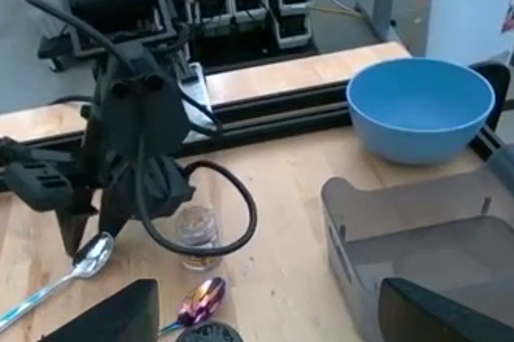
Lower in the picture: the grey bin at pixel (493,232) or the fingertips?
The fingertips

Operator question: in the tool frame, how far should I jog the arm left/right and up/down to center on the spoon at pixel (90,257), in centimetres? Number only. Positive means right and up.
-13.8, -16.0

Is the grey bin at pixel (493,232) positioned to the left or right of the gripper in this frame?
right

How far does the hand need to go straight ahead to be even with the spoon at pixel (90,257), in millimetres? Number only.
350

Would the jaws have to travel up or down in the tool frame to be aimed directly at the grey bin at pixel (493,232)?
down

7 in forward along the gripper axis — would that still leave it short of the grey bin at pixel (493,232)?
Yes

